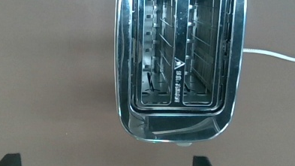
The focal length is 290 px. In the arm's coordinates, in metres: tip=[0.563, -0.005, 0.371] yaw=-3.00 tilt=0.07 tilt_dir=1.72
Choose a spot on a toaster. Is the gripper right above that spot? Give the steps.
Toaster: at (182, 59)
Where the gripper would land: (118, 76)
Offset right in the image ≈ 0.078 m
Offset up in the image ≈ 0.020 m
Image right, in the arm's axes = (cos(yaw), sin(yaw)) = (cos(-3.00), sin(-3.00)) = (-0.990, -0.141)
Image up, in the arm's axes = (-sin(yaw), cos(yaw)) = (0.141, -0.990)
Move = offset right × image right + offset up × image up = 0.078 × (-0.990, -0.141) + 0.020 × (0.141, -0.990) = (-0.074, -0.031) m
New position = tip + move = (0.563, -0.005) + (-0.074, -0.031) = (0.489, -0.036) m
Distance to move = √((-0.074)² + (-0.031)²) = 0.080 m
Lined up (within 0.02 m)? 0.080 ≥ 0.02, so no
